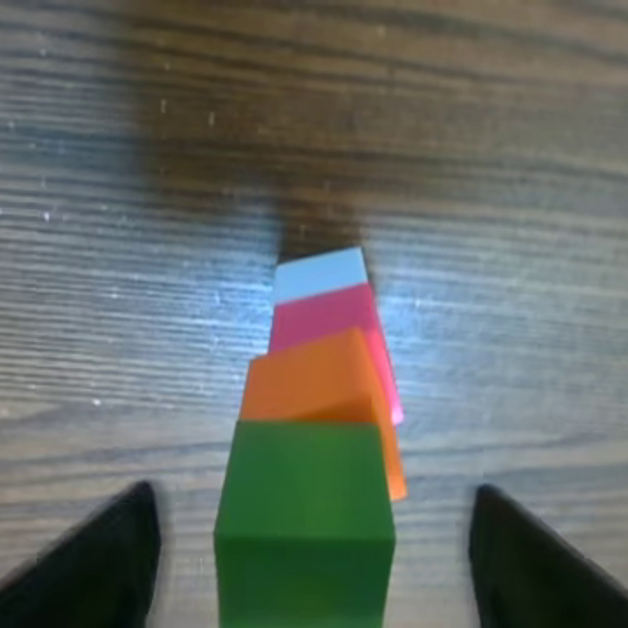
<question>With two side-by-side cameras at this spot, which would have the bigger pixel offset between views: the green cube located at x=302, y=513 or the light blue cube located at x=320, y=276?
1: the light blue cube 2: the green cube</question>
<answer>2</answer>
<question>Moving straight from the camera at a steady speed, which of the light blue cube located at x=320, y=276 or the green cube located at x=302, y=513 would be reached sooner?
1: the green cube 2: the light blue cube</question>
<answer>1</answer>
